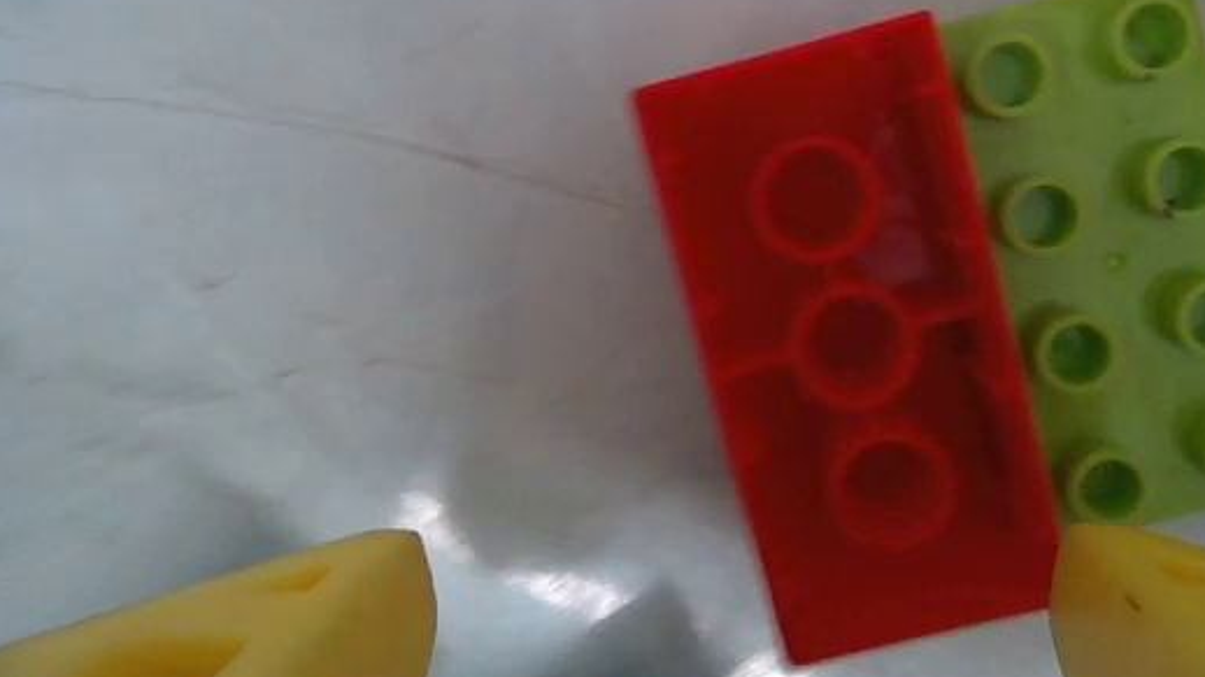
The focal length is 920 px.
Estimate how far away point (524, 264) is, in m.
0.118
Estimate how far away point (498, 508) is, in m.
0.121
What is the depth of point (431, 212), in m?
0.118
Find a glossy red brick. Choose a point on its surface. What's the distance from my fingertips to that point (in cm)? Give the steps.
Where the fingertips would meet: at (739, 576), depth ≈ 9.3 cm
Glossy red brick: at (810, 164), depth ≈ 9.4 cm
Forward = object depth - fingertip depth = 9.4 - 9.3 = 0.1 cm
Right of the fingertips ≈ 0.7 cm
Down from the fingertips ≈ -4.2 cm
Straight-line distance = √(forward² + right² + down²) = √(0.1² + 0.7² + (-4.2)²) = 4.3 cm
